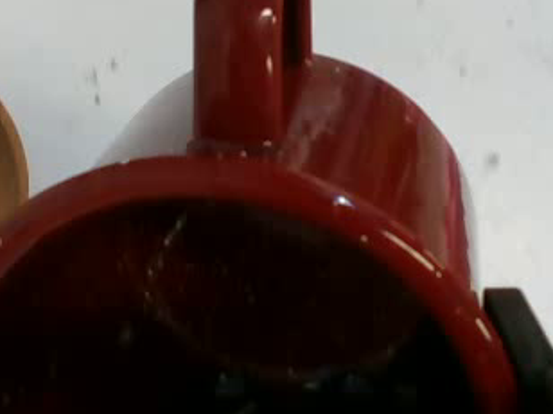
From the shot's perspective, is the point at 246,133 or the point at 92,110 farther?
the point at 92,110

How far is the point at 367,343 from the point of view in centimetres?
20.7

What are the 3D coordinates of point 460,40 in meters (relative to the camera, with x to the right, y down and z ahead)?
(0.082, -0.075, 0.483)

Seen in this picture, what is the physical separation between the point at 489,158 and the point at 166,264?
0.262 m

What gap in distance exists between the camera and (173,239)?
207 millimetres

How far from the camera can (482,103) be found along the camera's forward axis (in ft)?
1.519

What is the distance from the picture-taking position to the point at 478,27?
49.0 centimetres

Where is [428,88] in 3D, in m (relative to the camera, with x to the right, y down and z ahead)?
(0.065, -0.051, 0.460)

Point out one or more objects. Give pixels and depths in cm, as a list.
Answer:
- red mug (237, 325): 21.1 cm

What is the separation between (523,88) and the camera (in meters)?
0.475

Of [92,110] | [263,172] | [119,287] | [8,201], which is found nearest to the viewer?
[263,172]

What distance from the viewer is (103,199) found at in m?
0.137

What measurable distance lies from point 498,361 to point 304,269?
0.224 feet

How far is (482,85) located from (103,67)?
164mm

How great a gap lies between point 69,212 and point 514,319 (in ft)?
0.220

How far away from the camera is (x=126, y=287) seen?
0.668 feet

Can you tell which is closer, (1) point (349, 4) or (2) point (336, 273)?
(2) point (336, 273)

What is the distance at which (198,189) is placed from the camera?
133 millimetres
